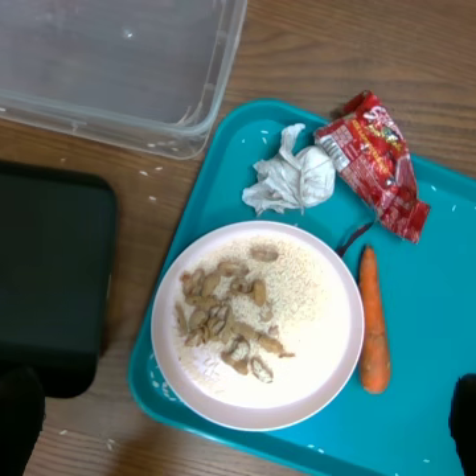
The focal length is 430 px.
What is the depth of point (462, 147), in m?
0.400
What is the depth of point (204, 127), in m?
0.284
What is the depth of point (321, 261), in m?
0.380
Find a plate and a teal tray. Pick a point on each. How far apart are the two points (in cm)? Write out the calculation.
Plate: pixel (249, 418), depth ≈ 38.6 cm
Teal tray: pixel (377, 434), depth ≈ 40.7 cm
Offset across the image ≈ 12.5 cm
Depth offset = 40.7 − 38.6 = 2.1 cm
Total distance = √(offset across the image² + depth offset²) = √(12.5² + 2.1²) = 12.7 cm
